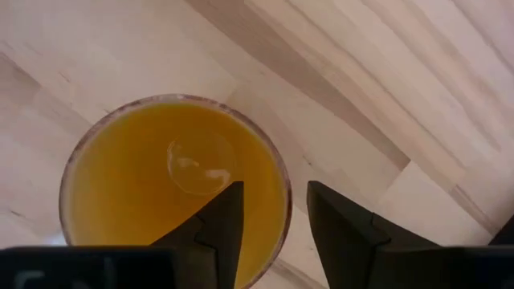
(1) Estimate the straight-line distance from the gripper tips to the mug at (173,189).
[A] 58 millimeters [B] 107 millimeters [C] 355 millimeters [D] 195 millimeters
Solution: [B] 107 millimeters
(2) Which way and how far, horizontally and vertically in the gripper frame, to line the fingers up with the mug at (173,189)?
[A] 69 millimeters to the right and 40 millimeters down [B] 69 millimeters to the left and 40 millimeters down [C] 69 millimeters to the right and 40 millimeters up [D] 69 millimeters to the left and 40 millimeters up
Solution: [B] 69 millimeters to the left and 40 millimeters down
